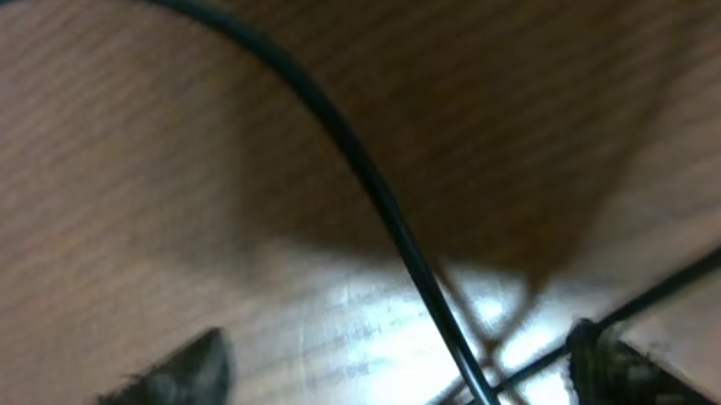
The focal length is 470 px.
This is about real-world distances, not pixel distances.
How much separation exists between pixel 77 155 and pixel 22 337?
0.058 meters

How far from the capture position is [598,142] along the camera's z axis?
10.8 cm

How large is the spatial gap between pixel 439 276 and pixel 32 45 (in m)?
0.118

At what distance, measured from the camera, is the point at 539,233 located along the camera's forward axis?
114 mm

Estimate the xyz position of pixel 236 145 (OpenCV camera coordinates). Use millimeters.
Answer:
(-31, -14, 120)

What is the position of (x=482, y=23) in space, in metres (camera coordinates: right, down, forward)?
(0.028, -0.041, 0.106)

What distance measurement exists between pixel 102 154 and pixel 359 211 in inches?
2.70

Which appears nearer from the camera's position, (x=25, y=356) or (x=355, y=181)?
(x=355, y=181)

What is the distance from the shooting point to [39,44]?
0.121 meters

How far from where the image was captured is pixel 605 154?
0.355 ft

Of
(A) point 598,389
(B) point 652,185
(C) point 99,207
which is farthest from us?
(C) point 99,207

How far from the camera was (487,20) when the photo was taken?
0.106 metres

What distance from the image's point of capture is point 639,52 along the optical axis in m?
0.103

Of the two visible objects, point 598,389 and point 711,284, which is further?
point 711,284

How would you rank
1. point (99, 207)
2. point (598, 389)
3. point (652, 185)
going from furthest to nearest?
point (99, 207), point (652, 185), point (598, 389)

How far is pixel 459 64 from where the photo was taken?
109 mm

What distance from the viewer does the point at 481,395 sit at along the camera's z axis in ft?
0.386

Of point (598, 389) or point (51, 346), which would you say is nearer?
point (598, 389)

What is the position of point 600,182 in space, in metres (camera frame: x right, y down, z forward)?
(0.058, -0.005, 0.110)

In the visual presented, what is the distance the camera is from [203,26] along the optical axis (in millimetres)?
115

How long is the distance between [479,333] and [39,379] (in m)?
0.128

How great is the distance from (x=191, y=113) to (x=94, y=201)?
37 millimetres

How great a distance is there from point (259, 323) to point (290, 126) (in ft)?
0.177
